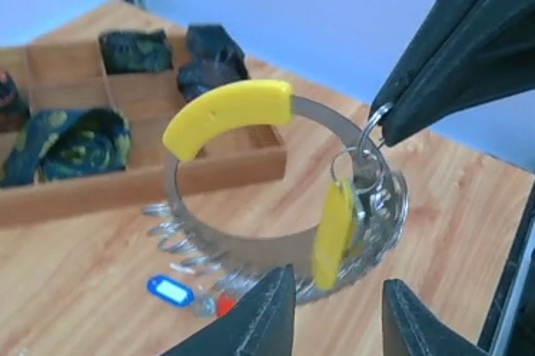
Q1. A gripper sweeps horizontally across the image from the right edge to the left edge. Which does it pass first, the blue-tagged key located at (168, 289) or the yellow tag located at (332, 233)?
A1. the yellow tag

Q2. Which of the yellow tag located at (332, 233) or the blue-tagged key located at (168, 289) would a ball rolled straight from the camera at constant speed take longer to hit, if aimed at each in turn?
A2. the blue-tagged key

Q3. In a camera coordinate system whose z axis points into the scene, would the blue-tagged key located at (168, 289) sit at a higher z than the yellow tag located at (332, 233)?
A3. yes

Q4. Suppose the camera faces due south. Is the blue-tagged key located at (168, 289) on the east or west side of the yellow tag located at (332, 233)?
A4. east

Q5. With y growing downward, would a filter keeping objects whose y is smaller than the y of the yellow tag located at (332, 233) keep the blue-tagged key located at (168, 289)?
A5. no

